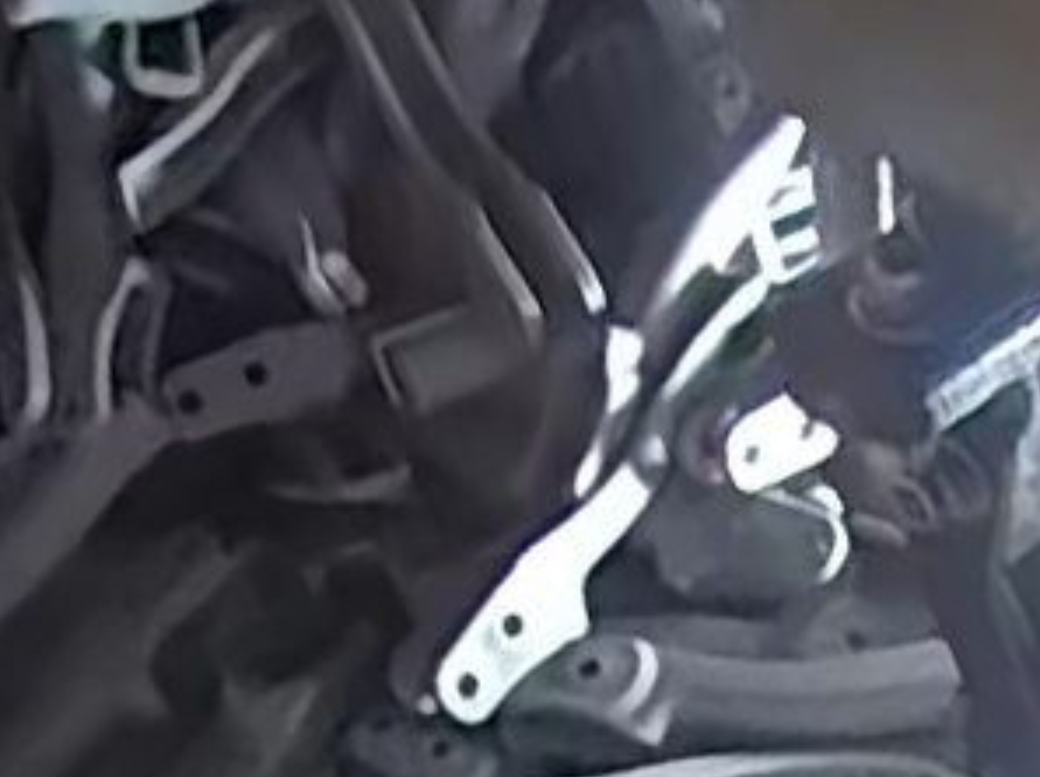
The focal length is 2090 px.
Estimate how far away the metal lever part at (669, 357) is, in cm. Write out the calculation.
Opposite edges: (803, 123), (436, 712)
True span ≈ 15.6 cm
Apparent span = √((803 − 436)² + (712 − 123)²) = 694 px
Depth = focal length × true span / apparent span = 2090 × 15.6 / 694 = 47.0 cm
